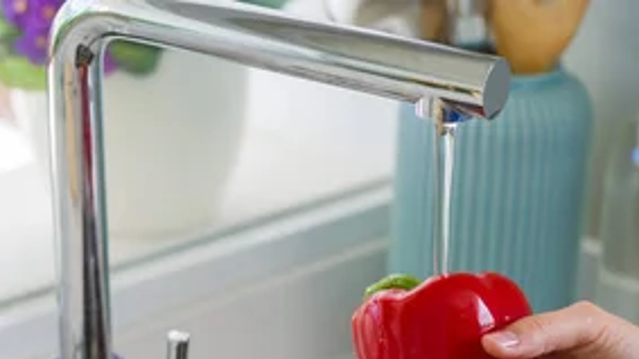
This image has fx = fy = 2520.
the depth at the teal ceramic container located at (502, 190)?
The depth is 147.9 cm.
